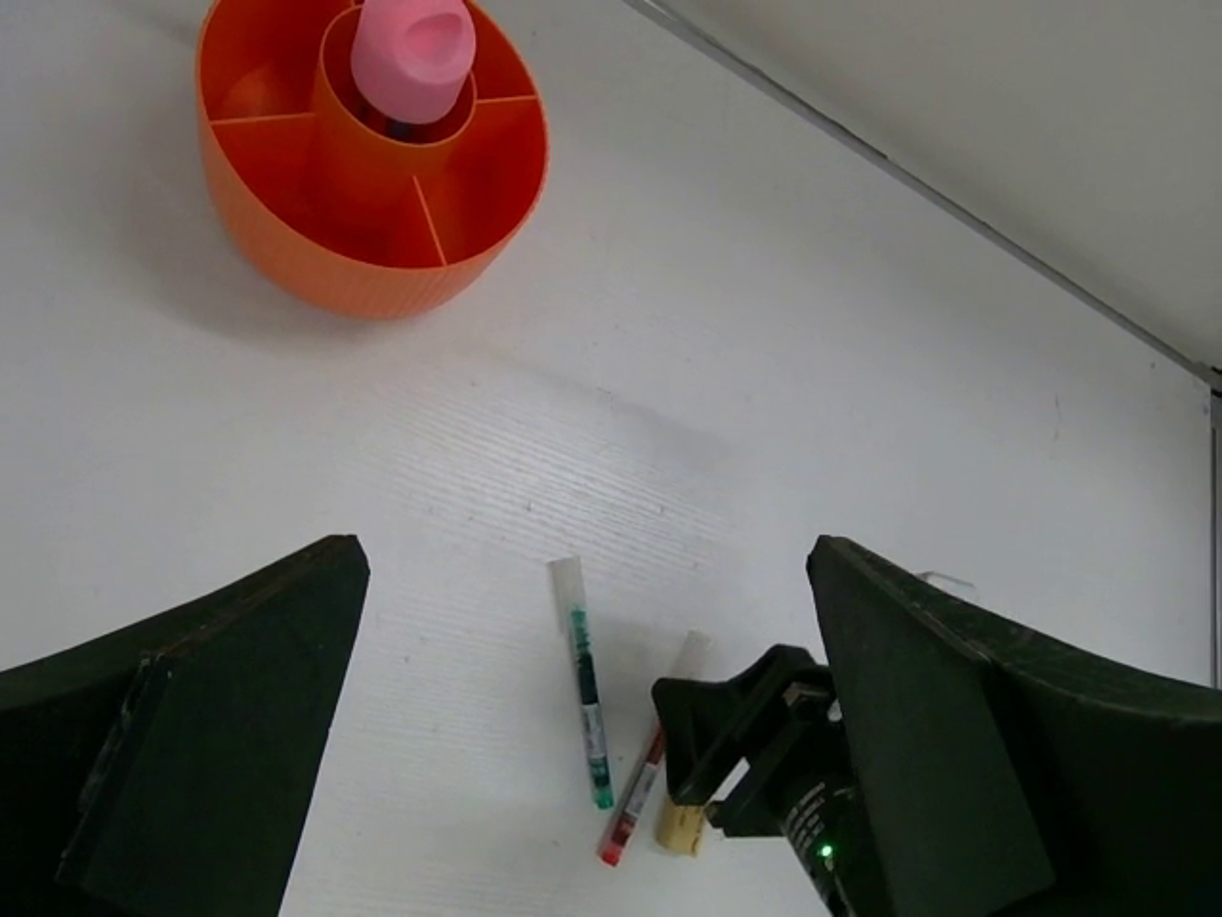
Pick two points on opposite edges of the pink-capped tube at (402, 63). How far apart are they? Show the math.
Actual span ≈ 4.6 cm
Edge pixels: (350, 63), (472, 63)
Apparent span = 472 − 350 = 122 px
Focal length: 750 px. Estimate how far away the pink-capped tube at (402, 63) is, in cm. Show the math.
Distance = focal length × actual span ÷ apparent span = 750 × 4.6 ÷ 122 = 28.3 cm
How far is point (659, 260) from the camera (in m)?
0.492
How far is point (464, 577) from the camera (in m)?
0.402
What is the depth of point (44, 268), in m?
0.334
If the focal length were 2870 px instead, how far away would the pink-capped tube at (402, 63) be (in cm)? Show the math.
Distance = focal length × actual span ÷ apparent span = 2870 × 4.6 ÷ 122 = 108.2 cm
